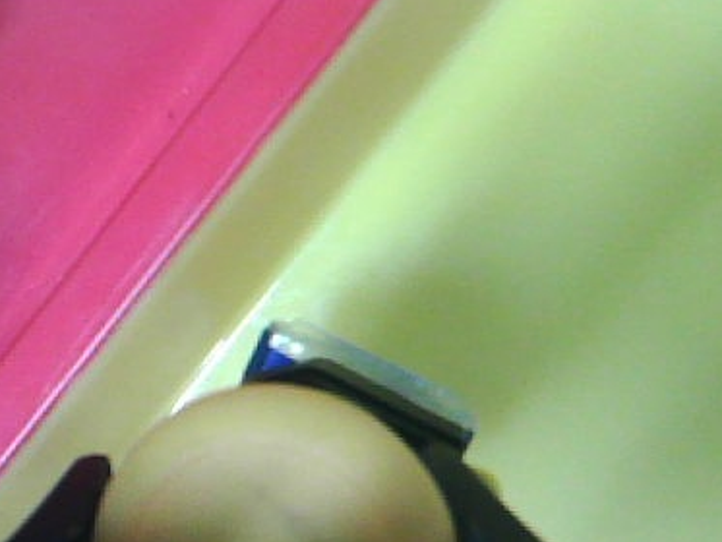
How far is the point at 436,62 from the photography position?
19.9cm

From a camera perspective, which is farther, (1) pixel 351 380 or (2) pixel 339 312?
(2) pixel 339 312

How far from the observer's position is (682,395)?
192 mm

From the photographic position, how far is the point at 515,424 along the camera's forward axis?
0.196m

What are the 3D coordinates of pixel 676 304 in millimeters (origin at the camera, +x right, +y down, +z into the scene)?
(60, 7, 193)

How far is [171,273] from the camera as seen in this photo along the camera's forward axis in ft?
0.580

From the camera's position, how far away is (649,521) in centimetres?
19.2

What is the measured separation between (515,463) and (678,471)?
0.030m

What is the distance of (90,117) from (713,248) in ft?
0.430

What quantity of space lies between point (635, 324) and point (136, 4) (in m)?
0.124

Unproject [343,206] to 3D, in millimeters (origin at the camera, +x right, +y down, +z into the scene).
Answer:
(-4, -14, 201)

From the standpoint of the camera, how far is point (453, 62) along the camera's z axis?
20.0cm

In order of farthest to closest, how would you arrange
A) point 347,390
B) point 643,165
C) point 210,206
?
point 643,165 → point 210,206 → point 347,390

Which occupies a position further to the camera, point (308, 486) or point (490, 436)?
point (490, 436)

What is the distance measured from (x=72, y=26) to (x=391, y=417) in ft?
0.405

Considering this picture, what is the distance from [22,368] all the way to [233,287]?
0.046m

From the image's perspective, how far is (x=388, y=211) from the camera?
201mm

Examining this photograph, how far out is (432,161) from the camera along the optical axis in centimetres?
20.0

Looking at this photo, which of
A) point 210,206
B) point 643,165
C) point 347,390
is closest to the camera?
point 347,390

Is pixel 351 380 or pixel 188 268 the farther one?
pixel 188 268

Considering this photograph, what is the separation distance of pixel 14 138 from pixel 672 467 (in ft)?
0.504

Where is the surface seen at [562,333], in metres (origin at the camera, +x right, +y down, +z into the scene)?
(0.040, 0.012, 0.195)

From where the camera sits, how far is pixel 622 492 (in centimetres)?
19.3
